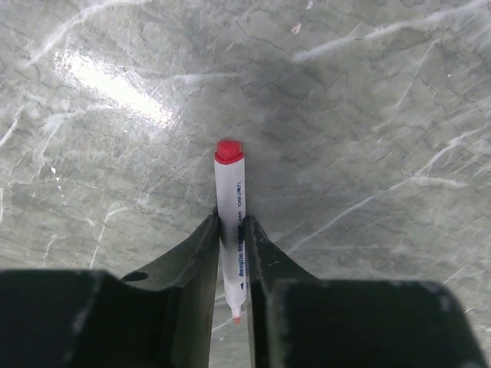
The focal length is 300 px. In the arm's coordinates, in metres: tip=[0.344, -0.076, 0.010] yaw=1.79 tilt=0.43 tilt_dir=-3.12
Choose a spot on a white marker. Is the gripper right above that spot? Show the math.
White marker: pixel (231, 215)
Spot straight below the gripper: (232, 221)
Offset right in the picture ~ -0.001 m
Offset up in the picture ~ 0.007 m
Picture right, in the arm's axes = (cos(yaw), sin(yaw)) = (cos(1.79), sin(1.79)) = (-0.217, 0.976)
Picture up, in the arm's axes = (-sin(yaw), cos(yaw)) = (-0.976, -0.217)
Move = offset right * picture right + offset up * picture up = -0.001 * (-0.217, 0.976) + 0.007 * (-0.976, -0.217) = (-0.007, -0.002) m
Goal = tip + move = (0.344, -0.076) + (-0.007, -0.002) = (0.337, -0.078) m
Distance to move = sqrt((-0.007)**2 + (-0.002)**2) = 0.007 m
Lined up (within 0.02 m)? 0.007 < 0.02, so yes
